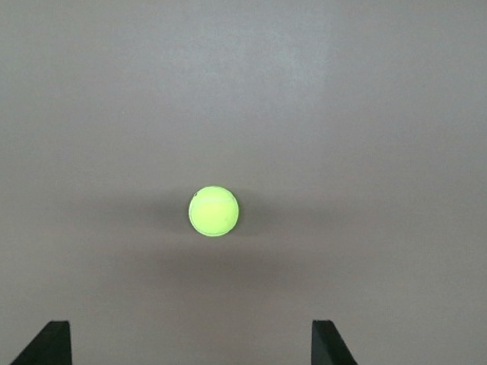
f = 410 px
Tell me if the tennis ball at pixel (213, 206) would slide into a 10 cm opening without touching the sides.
Yes.

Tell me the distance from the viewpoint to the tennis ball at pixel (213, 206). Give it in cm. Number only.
44.8

